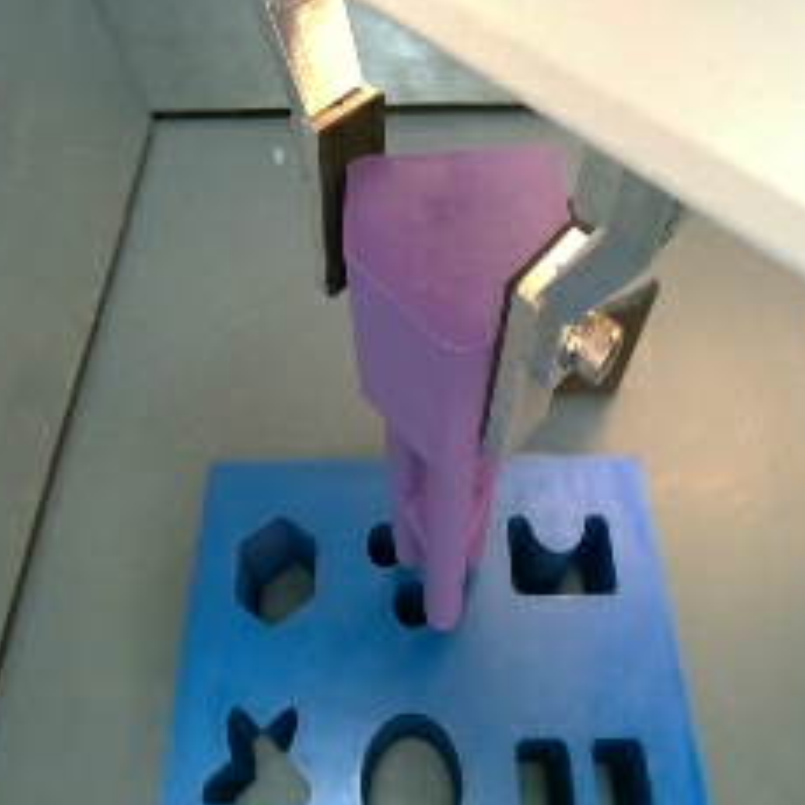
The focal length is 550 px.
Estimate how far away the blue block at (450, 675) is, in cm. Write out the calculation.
True size: about 22.6 cm
Edge pixels: (180, 675), (680, 675)
Apparent size = 680 - 180 = 500 px
Depth = focal length * true size / apparent size = 550 * 22.6 / 500 = 24.9 cm
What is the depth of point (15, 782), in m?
0.279
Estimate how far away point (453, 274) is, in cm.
14.9
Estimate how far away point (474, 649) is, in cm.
25.1
